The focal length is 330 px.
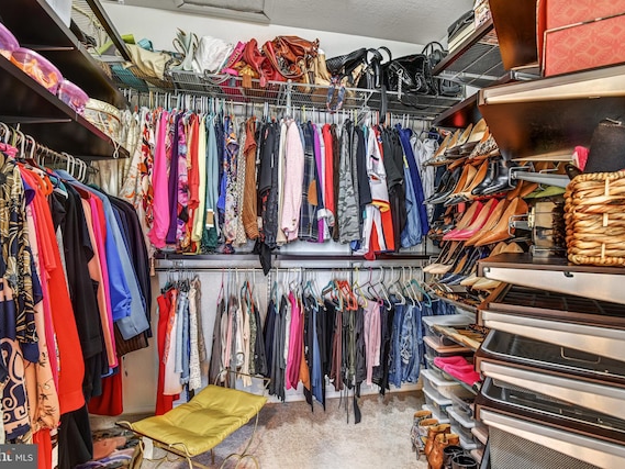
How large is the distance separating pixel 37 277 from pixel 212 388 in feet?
4.41

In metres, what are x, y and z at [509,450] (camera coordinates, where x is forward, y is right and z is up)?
(0.77, 0.46, -0.51)

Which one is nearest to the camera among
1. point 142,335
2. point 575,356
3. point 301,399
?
point 575,356

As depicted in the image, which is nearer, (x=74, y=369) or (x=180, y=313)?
(x=74, y=369)

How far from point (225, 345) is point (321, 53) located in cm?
213

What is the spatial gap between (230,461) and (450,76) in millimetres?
2798

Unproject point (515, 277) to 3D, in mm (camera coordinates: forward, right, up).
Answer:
(672, 420, -89)

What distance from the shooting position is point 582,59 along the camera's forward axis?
0.65 metres

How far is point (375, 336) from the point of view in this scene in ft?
7.71

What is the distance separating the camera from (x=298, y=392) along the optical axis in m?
2.61

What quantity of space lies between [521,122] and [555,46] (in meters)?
0.17

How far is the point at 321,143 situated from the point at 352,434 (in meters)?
1.99

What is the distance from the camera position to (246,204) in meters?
2.18

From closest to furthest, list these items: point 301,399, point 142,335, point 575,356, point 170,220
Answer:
point 575,356 < point 142,335 < point 170,220 < point 301,399

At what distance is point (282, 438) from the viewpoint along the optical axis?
2121 mm

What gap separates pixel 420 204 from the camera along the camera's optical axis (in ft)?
7.97

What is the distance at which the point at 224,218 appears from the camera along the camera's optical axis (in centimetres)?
214

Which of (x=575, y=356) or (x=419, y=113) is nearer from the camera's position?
(x=575, y=356)

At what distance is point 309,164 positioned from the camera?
7.34 ft

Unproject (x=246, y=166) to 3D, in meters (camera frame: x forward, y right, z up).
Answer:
(2.21, -0.45, 0.46)

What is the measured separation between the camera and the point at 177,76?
7.05 feet

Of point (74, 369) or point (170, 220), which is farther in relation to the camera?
point (170, 220)

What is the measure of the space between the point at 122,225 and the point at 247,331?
103 centimetres
